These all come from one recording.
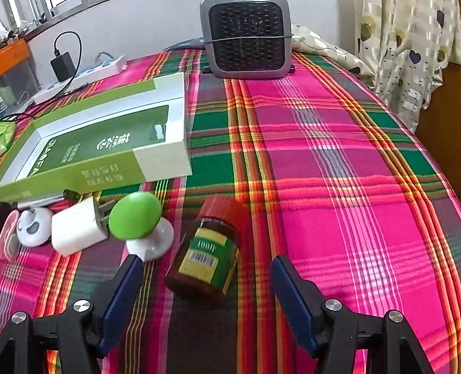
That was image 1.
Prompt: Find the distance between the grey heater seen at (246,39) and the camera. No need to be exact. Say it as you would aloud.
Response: ten inches

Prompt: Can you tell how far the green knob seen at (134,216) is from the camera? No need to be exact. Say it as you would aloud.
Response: five inches

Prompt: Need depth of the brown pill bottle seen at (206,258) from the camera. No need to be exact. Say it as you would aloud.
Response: four inches

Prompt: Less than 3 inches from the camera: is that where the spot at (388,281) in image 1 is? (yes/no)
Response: no

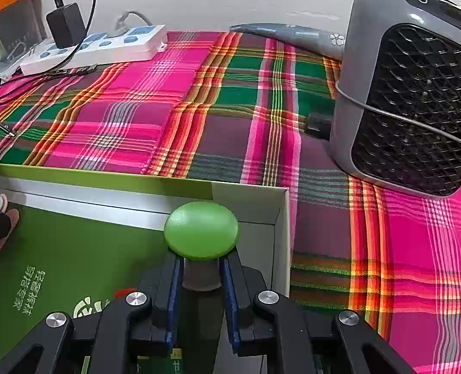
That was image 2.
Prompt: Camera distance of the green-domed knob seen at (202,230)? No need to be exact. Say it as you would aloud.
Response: four inches

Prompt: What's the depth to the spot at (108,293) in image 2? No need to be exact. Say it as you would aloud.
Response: five inches

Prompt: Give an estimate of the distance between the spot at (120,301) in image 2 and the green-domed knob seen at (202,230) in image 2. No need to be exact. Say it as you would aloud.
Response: two inches

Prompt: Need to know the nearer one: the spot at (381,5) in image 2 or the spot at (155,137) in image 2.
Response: the spot at (381,5) in image 2

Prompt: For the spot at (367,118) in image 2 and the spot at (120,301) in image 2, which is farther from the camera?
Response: the spot at (367,118) in image 2

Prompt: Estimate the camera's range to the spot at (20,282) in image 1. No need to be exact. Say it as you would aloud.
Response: five inches

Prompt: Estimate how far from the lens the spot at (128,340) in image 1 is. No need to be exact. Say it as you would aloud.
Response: four inches

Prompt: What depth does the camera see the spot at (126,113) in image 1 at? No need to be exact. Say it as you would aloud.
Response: ten inches

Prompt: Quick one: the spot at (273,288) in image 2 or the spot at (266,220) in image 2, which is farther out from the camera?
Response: the spot at (266,220) in image 2

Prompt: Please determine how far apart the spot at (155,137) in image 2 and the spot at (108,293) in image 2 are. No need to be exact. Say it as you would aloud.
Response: five inches

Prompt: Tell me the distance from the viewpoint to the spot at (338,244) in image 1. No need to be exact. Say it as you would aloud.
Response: five inches

